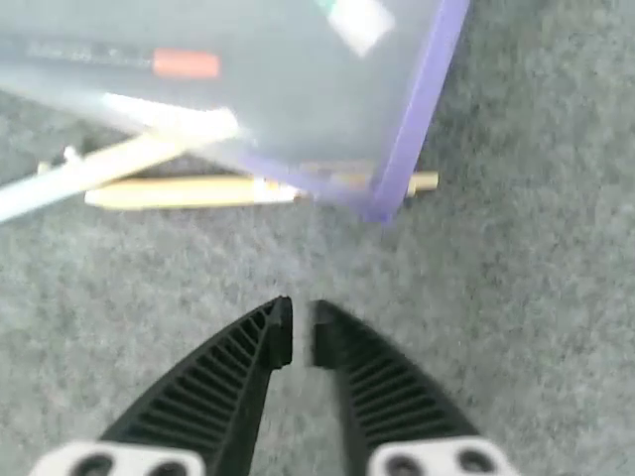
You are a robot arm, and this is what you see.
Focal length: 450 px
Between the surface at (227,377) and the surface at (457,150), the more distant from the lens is the surface at (457,150).
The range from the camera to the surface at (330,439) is 8.2 inches.
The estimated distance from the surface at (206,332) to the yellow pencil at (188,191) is 2.5 inches.
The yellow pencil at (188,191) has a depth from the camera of 7.7 inches.
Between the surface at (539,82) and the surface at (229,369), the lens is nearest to the surface at (229,369).
